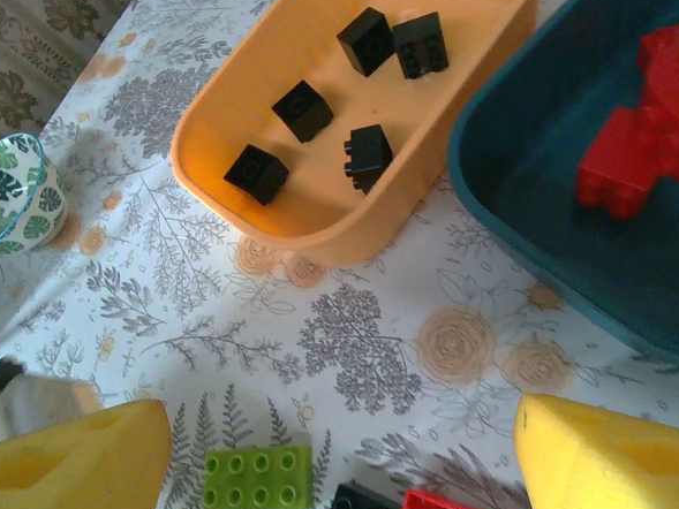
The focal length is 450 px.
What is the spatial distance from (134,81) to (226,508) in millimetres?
414

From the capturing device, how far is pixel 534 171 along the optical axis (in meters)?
0.26

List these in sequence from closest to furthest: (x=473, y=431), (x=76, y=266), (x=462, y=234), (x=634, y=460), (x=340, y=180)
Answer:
(x=634, y=460)
(x=473, y=431)
(x=462, y=234)
(x=340, y=180)
(x=76, y=266)

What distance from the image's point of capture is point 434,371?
24.0cm

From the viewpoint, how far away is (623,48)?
25.8 cm

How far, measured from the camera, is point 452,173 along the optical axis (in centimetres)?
20.5

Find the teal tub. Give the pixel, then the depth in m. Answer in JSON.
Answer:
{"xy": [506, 192], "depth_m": 0.256}

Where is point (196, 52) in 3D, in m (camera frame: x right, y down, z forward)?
(-0.141, -0.199, 0.437)

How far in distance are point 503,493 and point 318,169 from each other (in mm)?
222

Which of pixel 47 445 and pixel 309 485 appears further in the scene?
pixel 309 485

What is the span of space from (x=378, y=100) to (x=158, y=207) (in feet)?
0.65

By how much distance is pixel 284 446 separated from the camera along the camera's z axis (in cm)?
24.5

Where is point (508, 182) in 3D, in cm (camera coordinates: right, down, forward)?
(9.7, -4.1, 25.7)

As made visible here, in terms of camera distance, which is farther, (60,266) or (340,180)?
(60,266)

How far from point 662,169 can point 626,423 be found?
0.543ft

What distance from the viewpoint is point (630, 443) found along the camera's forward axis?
7.0 centimetres

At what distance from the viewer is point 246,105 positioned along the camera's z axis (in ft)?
1.06

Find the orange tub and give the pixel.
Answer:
(310,233)

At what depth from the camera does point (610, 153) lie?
0.21 m
